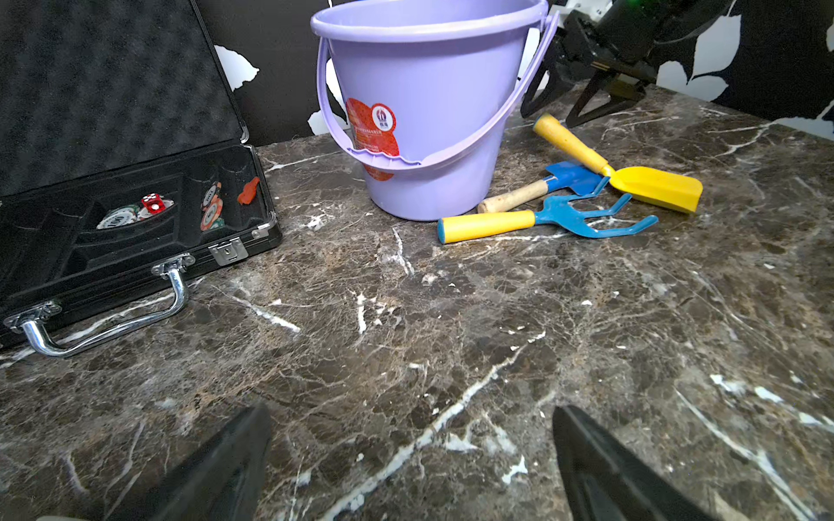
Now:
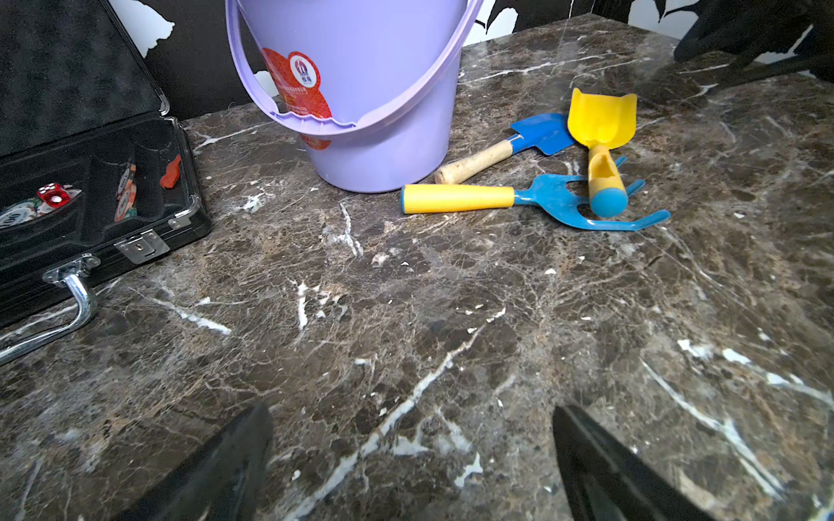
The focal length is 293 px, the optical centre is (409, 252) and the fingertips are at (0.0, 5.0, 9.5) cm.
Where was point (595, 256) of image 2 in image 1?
[628, 292]
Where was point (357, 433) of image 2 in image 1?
[413, 427]
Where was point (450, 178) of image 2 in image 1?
[492, 209]
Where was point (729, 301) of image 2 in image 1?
[761, 343]
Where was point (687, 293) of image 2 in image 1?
[718, 333]
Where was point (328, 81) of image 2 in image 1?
[402, 127]
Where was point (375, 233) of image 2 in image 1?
[425, 256]
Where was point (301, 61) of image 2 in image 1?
[382, 110]
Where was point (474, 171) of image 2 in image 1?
[513, 205]
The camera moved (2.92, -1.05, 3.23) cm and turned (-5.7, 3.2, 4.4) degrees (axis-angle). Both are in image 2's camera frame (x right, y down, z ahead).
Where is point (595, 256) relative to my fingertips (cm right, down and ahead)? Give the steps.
Same point in image 1: (628, 292)
Lens distortion: small, but non-square pixels can throw off triangulation
Depth ≈ 23.5 cm
Right of the camera = (x − centre x) × depth / focal length = (595 − 409) × 23.5 / 293 = 14.9 cm
Down from the camera = (y − centre y) × depth / focal length = (256 − 252) × 23.5 / 293 = 0.3 cm
Offset = (right, down, depth) − fingertips = (14.9, 0.3, 23.5) − (0.0, 5.0, 9.5) = (14.9, -4.7, 14.0) cm
Between the fingers? no
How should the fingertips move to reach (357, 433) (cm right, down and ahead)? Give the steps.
Same point in image 1: (413, 427)
Lens distortion: small
Corrected for the turn = (413, 427) rotated by (5.7, -3.2, -4.4) degrees = (408, 389)
Shift in x = 408 − 357 = 51 px
Pixels from centre = 408 − 409 = -1 px
Depth = (focal length × move right − pixels from centre × move ahead) / shift = (293 × 2.92 − (-1) × 3.23) / 51 = (855.56 − (-3.23)) / 51 = 858.79 / 51 = 16.8 cm
Right of the camera ≈ -3.0 cm
Down from the camera ≈ 9.8 cm
Offset = (right, down, depth) − fingertips = (-3.0, 9.8, 16.8) − (0.0, 5.0, 9.5) = (-3.0, 4.8, 7.3) cm
Between the fingers? no
